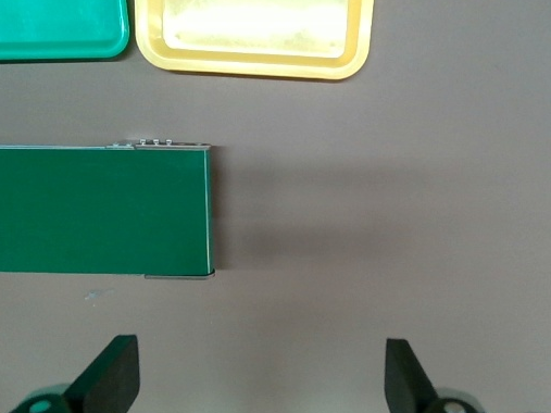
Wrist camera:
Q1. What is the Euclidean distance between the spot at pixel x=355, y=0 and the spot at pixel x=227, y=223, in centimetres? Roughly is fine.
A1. 31

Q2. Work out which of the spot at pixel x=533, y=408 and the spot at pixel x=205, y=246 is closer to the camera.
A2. spot at pixel x=205, y=246

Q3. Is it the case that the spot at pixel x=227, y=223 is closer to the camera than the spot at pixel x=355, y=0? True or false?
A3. false

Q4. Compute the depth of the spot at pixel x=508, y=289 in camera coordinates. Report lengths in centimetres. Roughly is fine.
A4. 57

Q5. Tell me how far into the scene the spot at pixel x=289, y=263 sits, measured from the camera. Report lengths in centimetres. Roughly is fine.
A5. 57

